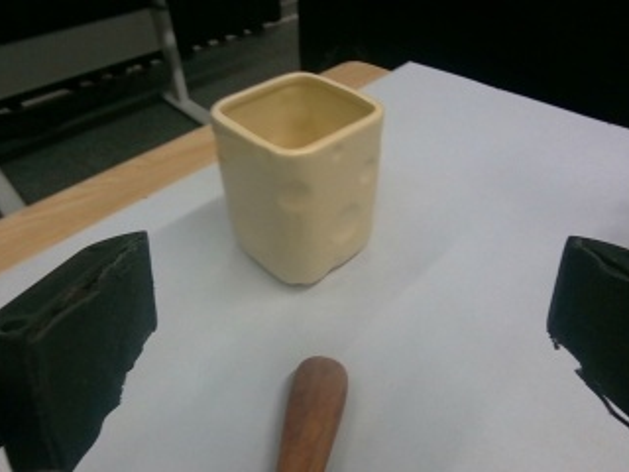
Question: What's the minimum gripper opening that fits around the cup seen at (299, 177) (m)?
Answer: Somewhere near 0.097 metres.

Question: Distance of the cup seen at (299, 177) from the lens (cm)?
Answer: The depth is 22.4 centimetres.

